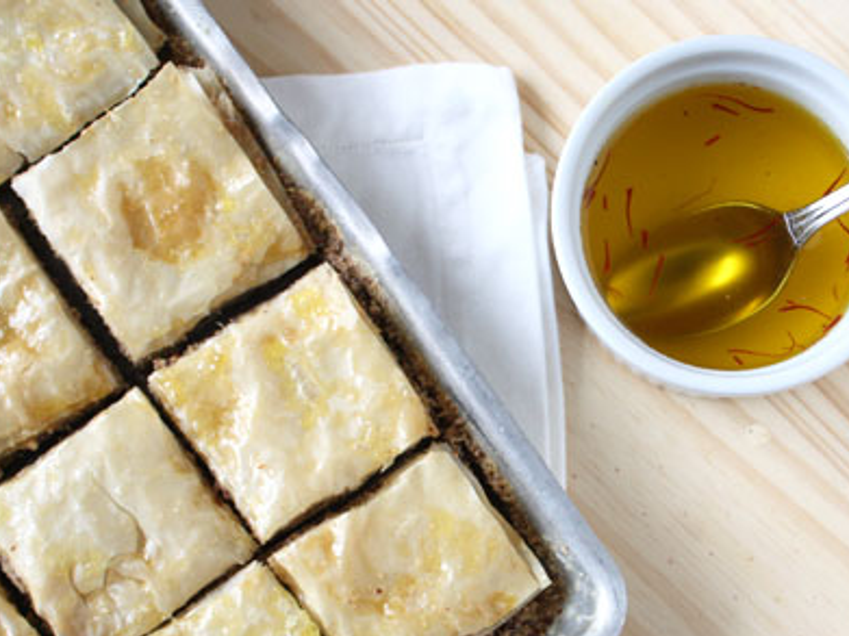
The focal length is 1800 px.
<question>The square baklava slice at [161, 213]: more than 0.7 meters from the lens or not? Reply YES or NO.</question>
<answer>NO</answer>
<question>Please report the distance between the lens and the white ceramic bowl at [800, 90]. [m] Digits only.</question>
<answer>0.447</answer>
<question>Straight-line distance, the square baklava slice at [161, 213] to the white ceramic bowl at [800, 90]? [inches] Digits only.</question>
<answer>6.2</answer>
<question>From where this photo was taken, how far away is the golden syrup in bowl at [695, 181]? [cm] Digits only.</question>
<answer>46.6</answer>
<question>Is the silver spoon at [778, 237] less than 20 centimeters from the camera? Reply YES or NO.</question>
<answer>NO</answer>
